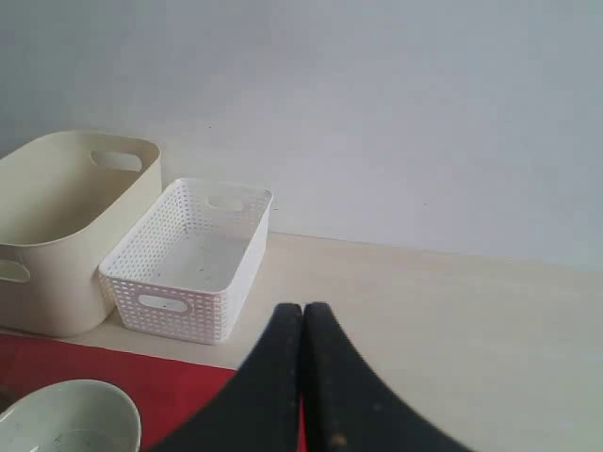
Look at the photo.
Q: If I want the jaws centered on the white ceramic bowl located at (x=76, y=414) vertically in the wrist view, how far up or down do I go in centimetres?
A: down: 24.9 centimetres
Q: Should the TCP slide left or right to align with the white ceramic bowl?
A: left
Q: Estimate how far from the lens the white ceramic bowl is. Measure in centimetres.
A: 42.2 centimetres
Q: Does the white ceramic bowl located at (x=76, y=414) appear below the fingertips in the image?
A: yes
